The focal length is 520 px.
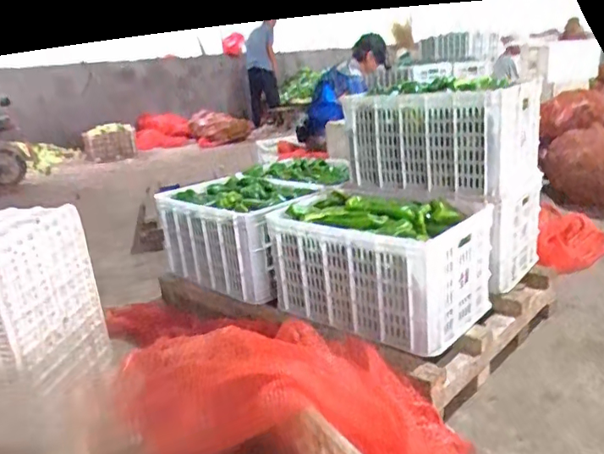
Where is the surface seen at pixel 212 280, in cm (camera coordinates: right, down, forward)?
(-29.9, 18.0, 174.2)

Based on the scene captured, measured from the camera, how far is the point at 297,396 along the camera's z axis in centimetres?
88.4

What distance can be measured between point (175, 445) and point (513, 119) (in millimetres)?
1127

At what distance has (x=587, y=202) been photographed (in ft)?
7.857

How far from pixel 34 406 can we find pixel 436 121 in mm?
1264

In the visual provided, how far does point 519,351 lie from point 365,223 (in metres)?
0.543

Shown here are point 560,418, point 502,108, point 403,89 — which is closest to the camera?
point 560,418

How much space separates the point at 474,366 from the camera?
4.133 feet

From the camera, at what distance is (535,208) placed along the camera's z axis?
5.103ft

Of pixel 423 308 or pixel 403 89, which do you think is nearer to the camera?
pixel 423 308

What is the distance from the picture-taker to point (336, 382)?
36.73 inches

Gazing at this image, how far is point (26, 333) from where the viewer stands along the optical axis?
114.3cm

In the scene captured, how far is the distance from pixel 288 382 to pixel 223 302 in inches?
28.25

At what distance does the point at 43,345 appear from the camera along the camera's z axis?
116.0 centimetres

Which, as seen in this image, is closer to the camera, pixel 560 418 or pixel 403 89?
pixel 560 418

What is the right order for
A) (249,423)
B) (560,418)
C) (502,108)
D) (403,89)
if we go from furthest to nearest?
(403,89) > (502,108) > (560,418) > (249,423)

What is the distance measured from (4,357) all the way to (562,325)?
4.715 feet

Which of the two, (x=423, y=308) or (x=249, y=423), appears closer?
(x=249, y=423)

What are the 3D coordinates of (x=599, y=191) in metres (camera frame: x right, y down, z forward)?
(1.341, -0.162, 2.341)

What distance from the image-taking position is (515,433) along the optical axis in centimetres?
112.2

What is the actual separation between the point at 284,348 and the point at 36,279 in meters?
0.621

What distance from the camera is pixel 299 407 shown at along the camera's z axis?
890 millimetres

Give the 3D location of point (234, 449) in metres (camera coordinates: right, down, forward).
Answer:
(-0.118, 0.389, 0.910)
